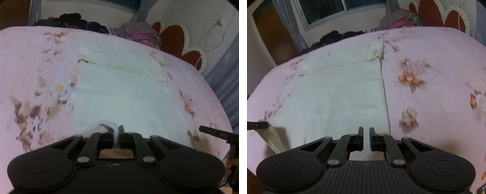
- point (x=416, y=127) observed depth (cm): 20
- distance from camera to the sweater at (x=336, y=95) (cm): 31
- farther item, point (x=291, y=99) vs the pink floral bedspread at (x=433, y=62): point (x=291, y=99)
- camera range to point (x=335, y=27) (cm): 172
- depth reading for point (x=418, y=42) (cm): 43
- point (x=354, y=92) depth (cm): 30
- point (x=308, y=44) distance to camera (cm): 188
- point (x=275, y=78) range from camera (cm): 60
